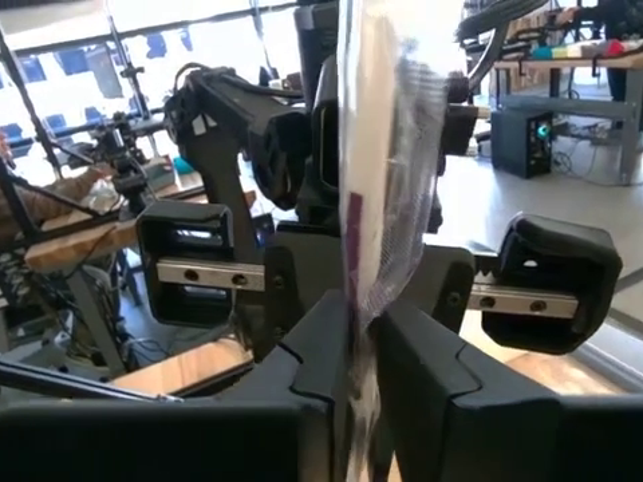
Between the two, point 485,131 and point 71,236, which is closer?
point 71,236

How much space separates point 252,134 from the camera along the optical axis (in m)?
0.306

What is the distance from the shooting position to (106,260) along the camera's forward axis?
1593mm

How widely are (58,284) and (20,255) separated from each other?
0.154m

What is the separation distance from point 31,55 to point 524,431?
4243 mm

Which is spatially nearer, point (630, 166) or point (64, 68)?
point (630, 166)

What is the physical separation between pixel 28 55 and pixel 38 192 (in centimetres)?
259.2

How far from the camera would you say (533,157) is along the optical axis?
328.9cm

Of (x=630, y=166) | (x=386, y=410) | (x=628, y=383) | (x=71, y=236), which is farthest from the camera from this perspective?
(x=630, y=166)

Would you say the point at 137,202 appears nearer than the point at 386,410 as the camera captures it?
No

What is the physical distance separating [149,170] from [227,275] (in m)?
1.484

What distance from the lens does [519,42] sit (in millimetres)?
3550

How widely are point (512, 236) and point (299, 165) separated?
139 millimetres

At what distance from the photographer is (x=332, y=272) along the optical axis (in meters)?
0.157

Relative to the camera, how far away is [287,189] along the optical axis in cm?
28.0

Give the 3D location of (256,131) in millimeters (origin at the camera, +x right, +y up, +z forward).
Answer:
(-45, 75, 301)

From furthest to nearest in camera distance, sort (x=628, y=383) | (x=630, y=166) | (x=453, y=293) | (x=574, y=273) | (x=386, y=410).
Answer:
1. (x=630, y=166)
2. (x=628, y=383)
3. (x=574, y=273)
4. (x=453, y=293)
5. (x=386, y=410)

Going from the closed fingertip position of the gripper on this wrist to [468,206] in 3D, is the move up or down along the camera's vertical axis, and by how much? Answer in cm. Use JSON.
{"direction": "up", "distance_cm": 26.7}

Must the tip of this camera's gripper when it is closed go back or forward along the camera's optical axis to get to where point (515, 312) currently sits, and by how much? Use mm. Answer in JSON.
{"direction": "forward", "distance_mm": 65}

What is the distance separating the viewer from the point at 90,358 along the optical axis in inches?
70.79

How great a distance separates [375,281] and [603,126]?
12.122 feet

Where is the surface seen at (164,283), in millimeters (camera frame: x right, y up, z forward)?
(-69, -19, 193)

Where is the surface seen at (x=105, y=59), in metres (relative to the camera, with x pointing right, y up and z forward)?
(-1.737, 1.458, 3.488)

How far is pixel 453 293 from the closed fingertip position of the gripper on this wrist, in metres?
0.057

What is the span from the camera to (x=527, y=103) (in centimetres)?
332.4

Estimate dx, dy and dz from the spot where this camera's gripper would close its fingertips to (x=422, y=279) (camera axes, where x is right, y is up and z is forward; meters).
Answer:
(0.023, 0.004, 0.042)

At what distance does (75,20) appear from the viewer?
3.558 metres
